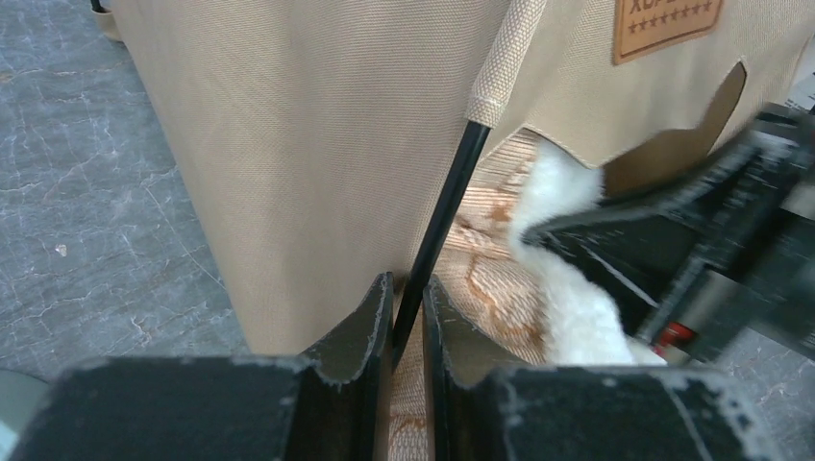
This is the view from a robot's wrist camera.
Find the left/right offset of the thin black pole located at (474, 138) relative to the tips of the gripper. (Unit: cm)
Right: 1.8 cm

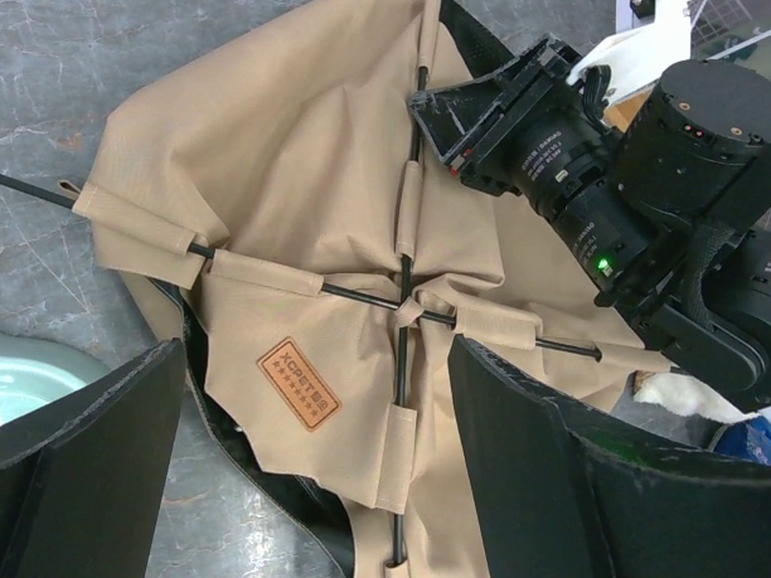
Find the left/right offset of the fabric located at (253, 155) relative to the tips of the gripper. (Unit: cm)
Left: 4.8 cm

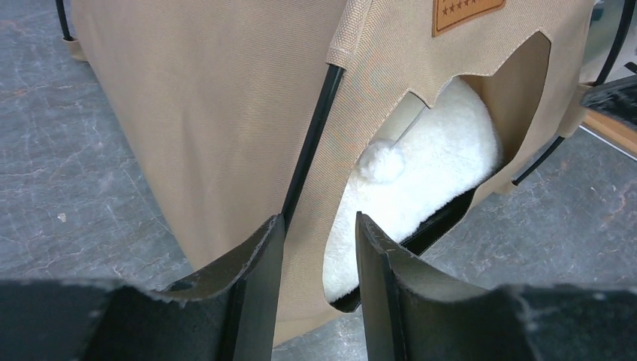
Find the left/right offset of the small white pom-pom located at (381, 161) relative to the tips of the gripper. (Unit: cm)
Right: 5.4 cm

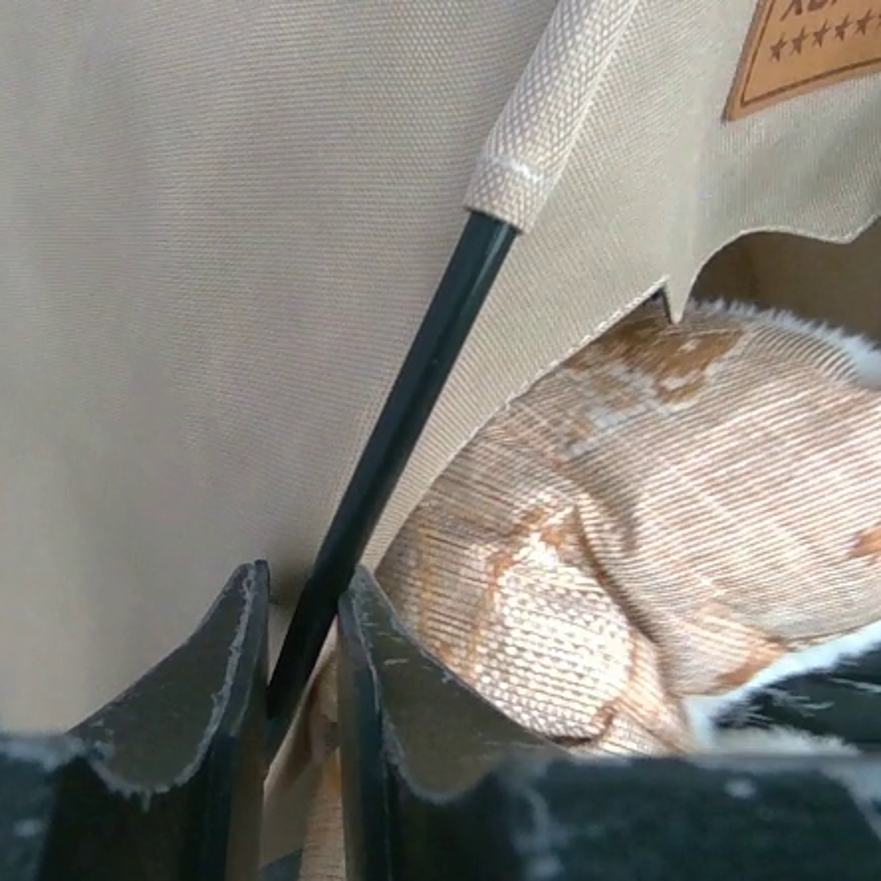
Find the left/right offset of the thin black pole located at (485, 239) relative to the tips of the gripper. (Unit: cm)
Right: 2.4 cm

